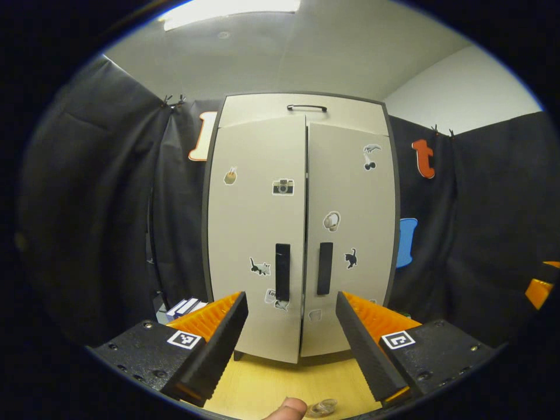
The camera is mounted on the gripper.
| depth to the point at (396, 115) (inches) | 59.8 |
| the point at (405, 185) observed depth (inches) | 30.0 |
| the point at (215, 306) distance from viewpoint (inches) | 4.4 |
| closest to lens, the point at (160, 132) or the point at (242, 196) | point at (242, 196) |
| the point at (284, 168) distance from lens (inches) | 16.0 |
| the point at (387, 219) camera range (inches) | 16.5 |
| distance between the point at (387, 219) and the point at (242, 196) (inches) | 14.4 |
| Distance (the point at (160, 132), the point at (215, 306)) (inches) | 39.3 |
